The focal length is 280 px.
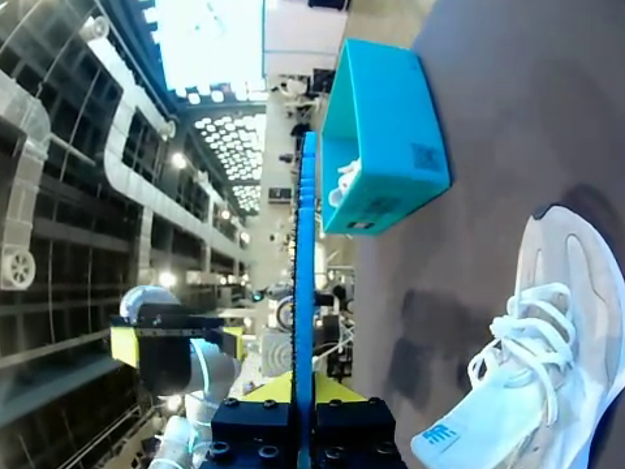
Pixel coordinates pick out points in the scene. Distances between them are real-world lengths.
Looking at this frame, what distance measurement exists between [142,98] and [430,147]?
6.100 meters

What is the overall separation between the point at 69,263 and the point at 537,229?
5.241 meters

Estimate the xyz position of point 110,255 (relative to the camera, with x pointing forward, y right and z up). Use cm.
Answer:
(441.3, -405.3, -28.7)

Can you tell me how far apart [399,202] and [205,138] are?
737.9 cm

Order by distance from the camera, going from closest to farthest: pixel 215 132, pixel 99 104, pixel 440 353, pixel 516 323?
pixel 516 323, pixel 440 353, pixel 99 104, pixel 215 132

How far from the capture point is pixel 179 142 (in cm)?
623.6

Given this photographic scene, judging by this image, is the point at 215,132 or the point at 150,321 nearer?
the point at 150,321

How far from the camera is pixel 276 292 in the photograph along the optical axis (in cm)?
341.1

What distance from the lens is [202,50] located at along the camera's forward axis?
4.256 feet

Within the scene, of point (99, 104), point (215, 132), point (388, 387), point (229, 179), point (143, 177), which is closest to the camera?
point (388, 387)

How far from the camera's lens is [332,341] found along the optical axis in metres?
2.699

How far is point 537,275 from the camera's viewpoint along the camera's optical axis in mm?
141

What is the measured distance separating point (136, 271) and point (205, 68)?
5.080 metres

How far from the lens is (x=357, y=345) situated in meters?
0.835

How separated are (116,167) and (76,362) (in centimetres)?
357.9

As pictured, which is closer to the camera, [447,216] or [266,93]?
[447,216]

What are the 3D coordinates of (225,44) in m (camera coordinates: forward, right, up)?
(1.299, -0.494, 1.157)

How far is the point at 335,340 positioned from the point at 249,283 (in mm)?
4422

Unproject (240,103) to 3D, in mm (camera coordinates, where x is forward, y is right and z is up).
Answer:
(6168, -1753, 3330)

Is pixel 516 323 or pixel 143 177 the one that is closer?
pixel 516 323

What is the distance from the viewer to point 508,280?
241 millimetres

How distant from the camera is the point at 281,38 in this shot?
13.699 feet

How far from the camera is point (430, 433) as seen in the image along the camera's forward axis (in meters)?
0.119
